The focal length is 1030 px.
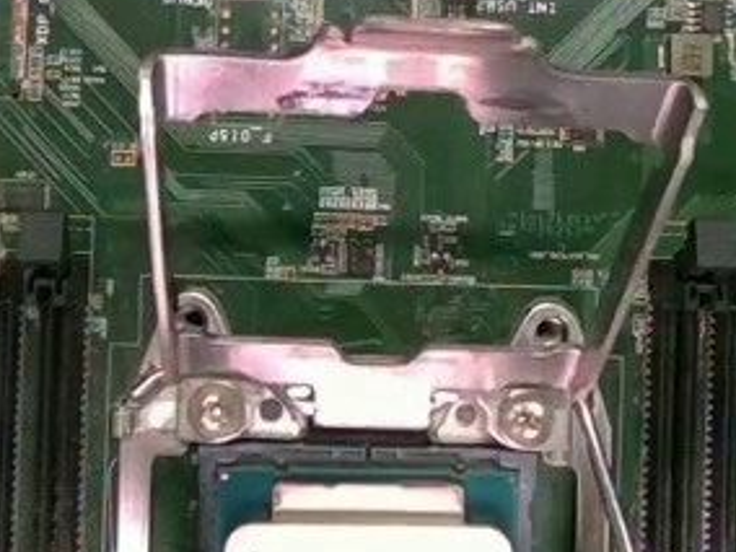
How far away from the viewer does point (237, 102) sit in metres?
0.159

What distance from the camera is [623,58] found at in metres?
0.163

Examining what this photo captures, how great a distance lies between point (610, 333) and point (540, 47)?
46mm

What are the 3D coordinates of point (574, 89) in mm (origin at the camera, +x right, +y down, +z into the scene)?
(33, -30, 163)

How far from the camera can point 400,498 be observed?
157mm

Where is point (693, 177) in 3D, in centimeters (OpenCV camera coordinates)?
(5.2, -1.6, 16.6)

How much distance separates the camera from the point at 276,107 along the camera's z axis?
0.523 feet

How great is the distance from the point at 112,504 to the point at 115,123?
5.9 cm

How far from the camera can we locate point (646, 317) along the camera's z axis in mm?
165

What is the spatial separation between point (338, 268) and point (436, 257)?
16 mm

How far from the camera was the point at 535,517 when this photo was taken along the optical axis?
164mm

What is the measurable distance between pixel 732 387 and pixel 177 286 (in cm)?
8.8

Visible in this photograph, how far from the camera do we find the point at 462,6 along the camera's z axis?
0.161 metres

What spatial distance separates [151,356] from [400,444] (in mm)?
40

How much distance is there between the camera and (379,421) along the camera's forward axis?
0.157m

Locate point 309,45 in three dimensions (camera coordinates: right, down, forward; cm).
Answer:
(-0.9, -3.6, 15.9)

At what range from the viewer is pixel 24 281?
0.491 feet
